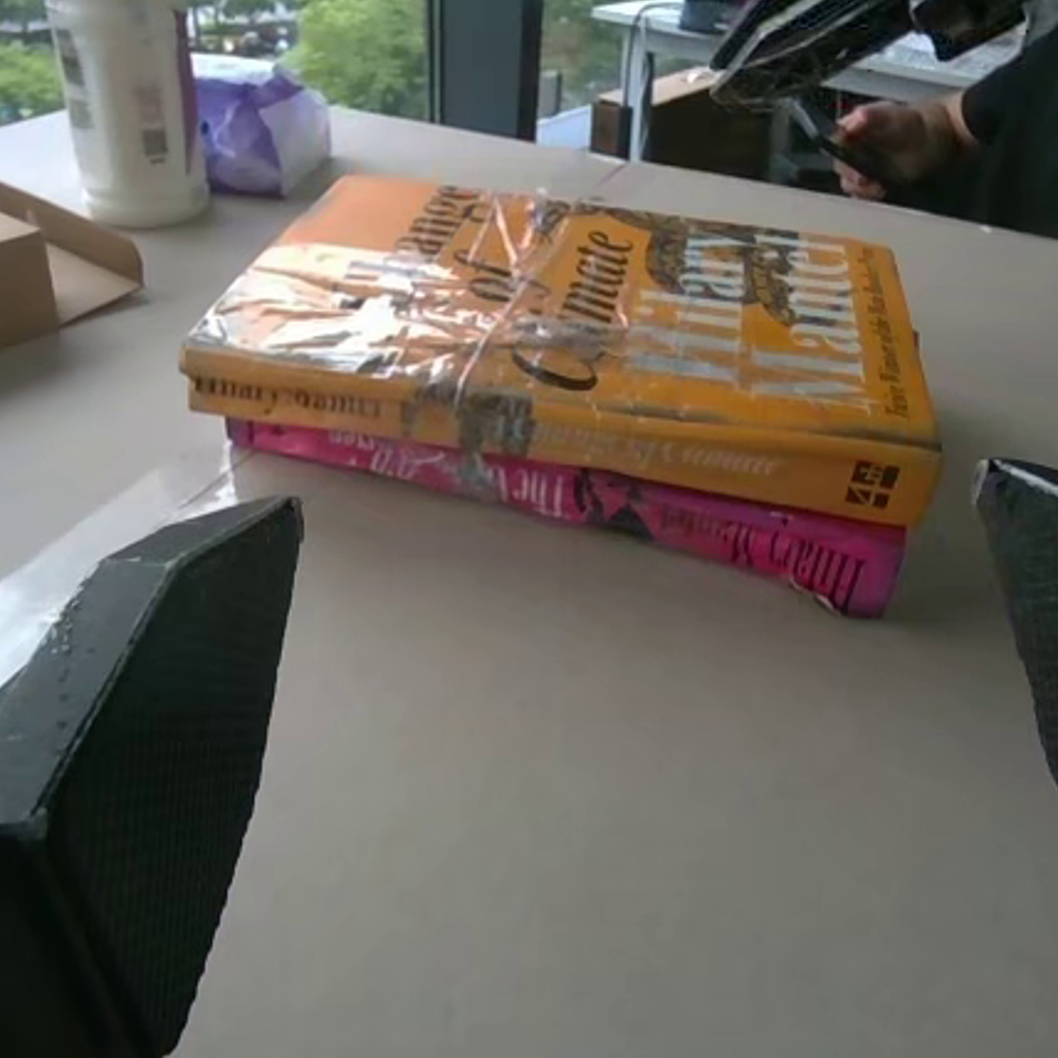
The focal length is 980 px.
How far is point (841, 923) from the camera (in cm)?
20.7
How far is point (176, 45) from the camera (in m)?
0.505
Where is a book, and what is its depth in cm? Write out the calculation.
Location: (730, 359)
Endpoints: (240, 279), (925, 391)
Size in the image = sqrt((925 - 240)^2 + (391 - 279)^2) = 694 px
Actual size: about 23.6 cm
Depth = focal length * actual size / size in the image = 980 * 23.6 / 694 = 33.3 cm
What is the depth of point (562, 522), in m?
0.326
